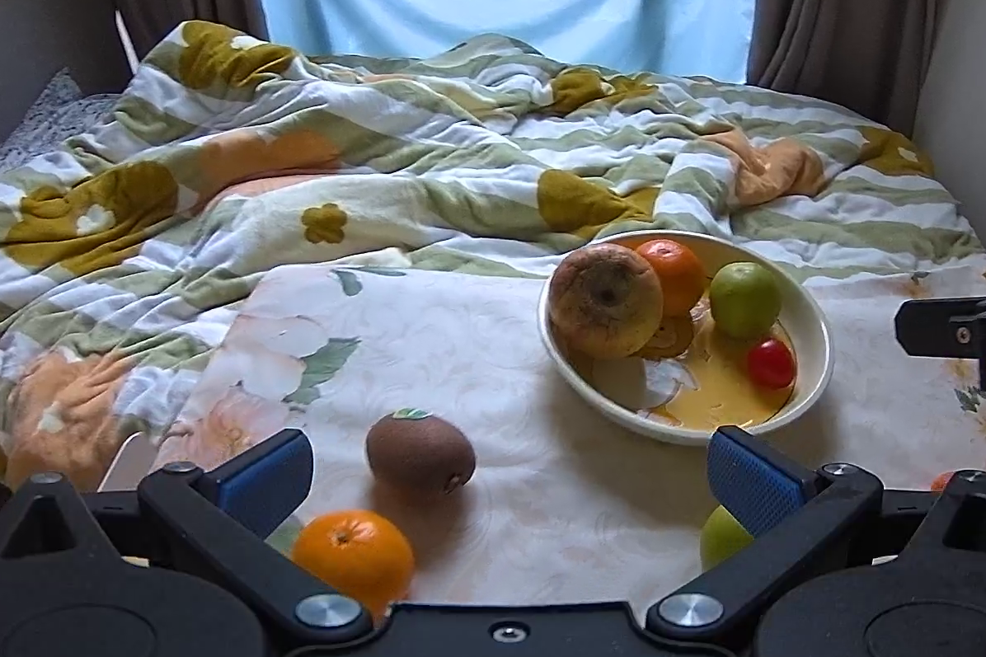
Can you estimate how wide the kiwi actually is, in inches? 1.6 inches.
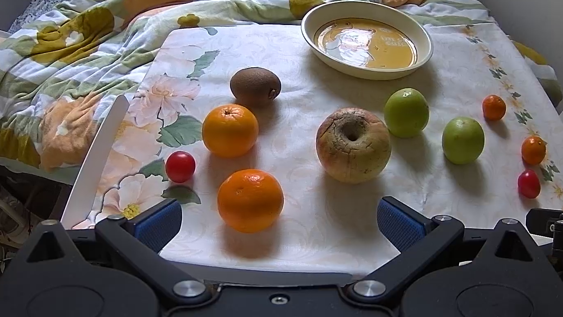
Can you estimate how wide the big yellow apple actually is, in inches? 2.7 inches.
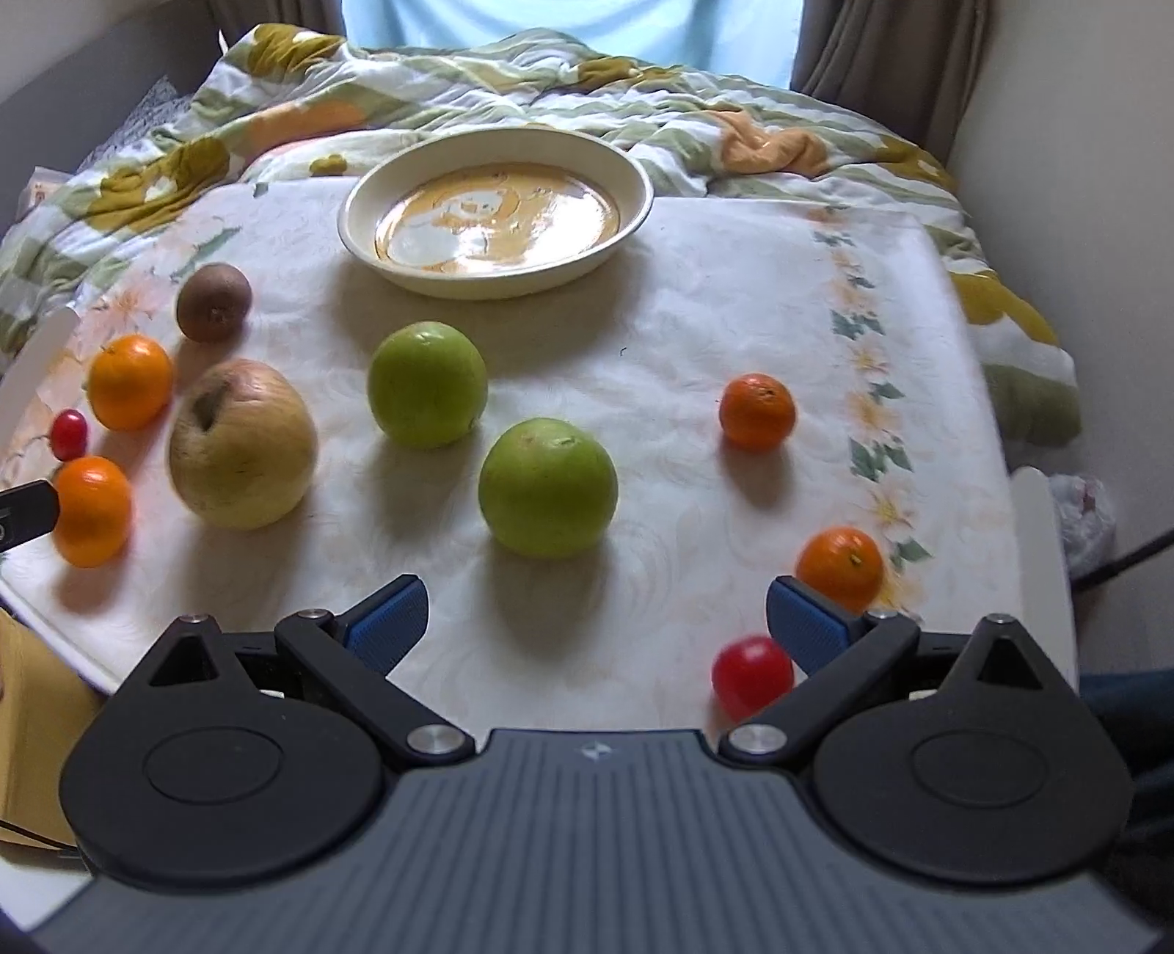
Can you estimate how wide the green apple actually is, in inches? 2.0 inches.
